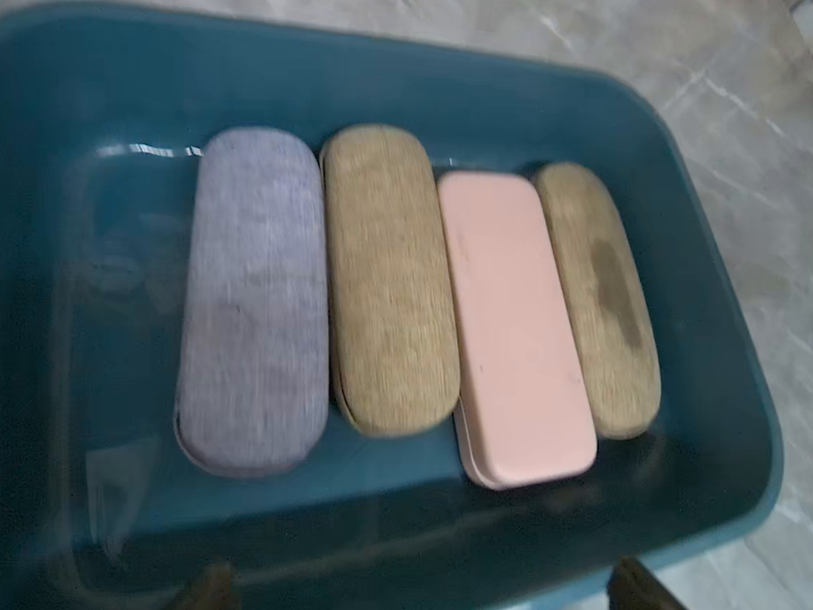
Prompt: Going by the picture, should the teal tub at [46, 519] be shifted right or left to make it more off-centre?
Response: left

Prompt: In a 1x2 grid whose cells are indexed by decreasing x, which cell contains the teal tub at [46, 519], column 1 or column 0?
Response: column 1

